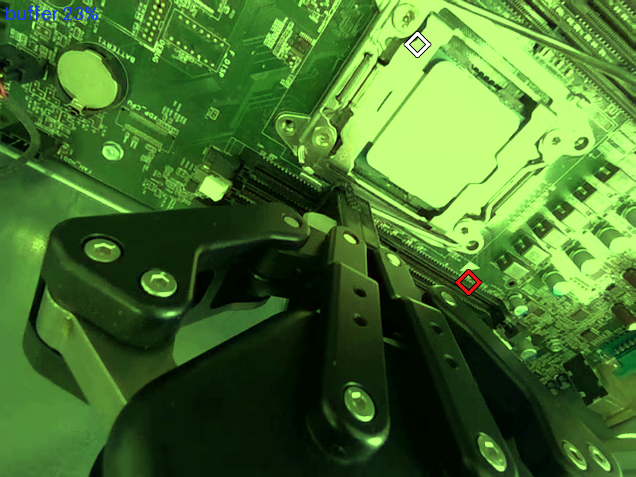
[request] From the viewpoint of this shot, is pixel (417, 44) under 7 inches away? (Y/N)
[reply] Y
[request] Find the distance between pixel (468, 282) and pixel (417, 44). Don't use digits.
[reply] Four inches
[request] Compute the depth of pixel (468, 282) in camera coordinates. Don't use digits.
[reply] Seven inches
